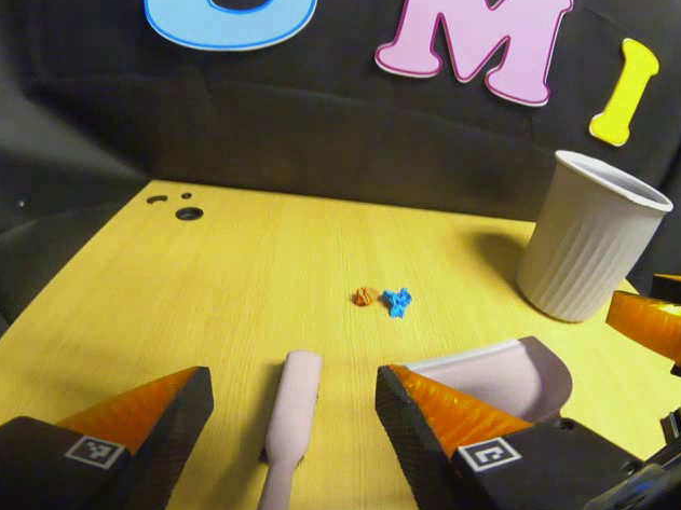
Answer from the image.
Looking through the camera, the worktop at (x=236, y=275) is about 0.49 metres away.
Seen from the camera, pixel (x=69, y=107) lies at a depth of 0.44 metres.
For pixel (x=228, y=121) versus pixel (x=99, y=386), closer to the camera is pixel (x=99, y=386).
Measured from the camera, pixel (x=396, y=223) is 0.69 metres away.
